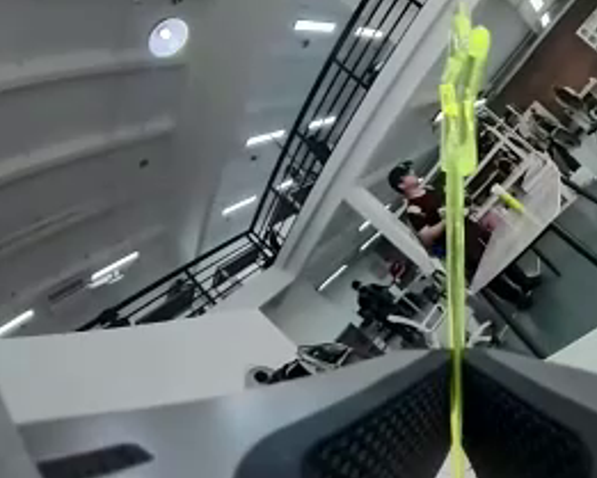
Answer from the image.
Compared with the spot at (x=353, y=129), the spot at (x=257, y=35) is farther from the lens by 3.7 ft.
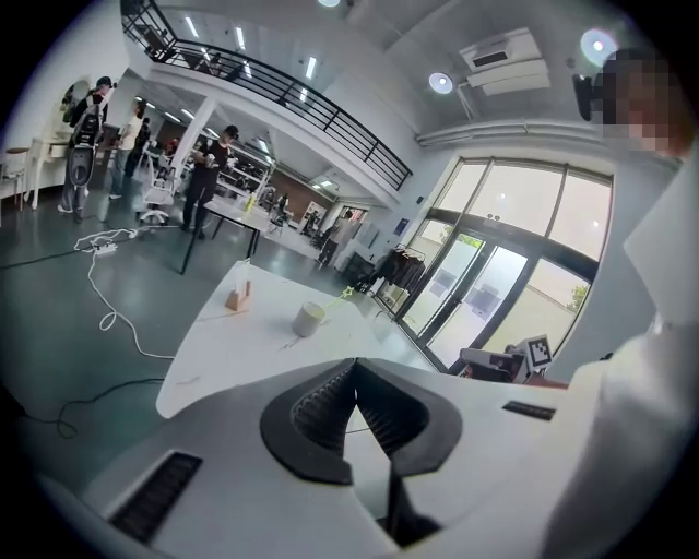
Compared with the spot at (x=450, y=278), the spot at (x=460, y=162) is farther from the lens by 1.7 ft.
